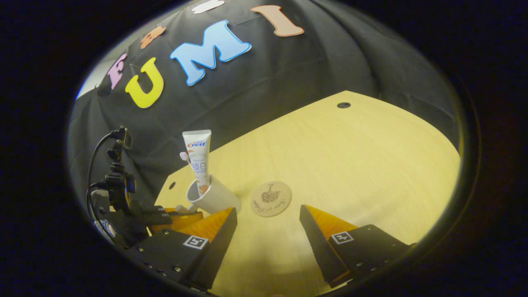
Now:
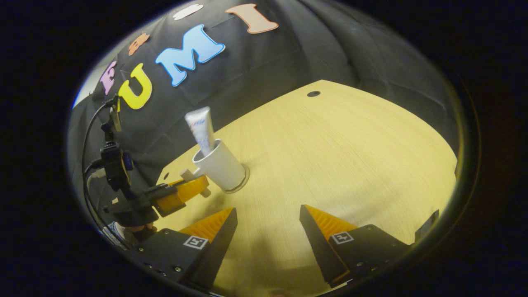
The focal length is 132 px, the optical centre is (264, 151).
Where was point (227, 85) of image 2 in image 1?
[250, 88]
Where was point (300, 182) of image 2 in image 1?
[356, 201]
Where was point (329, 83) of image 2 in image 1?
[354, 94]
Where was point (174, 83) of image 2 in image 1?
[189, 82]
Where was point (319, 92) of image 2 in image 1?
[349, 104]
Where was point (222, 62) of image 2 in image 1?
[247, 62]
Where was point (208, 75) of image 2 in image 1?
[229, 75]
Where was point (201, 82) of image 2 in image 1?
[221, 83]
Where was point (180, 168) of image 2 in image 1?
[190, 177]
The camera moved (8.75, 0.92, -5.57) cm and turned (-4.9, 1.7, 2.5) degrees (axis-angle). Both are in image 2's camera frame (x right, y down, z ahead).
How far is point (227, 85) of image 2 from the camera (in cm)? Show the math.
Match in image 1: (250, 88)
Lens distortion: too large to triangulate
Estimated depth ~ 54.8 cm
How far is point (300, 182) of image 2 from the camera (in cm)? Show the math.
Match in image 1: (356, 201)
Lens distortion: too large to triangulate
Estimated depth ~ 23.9 cm
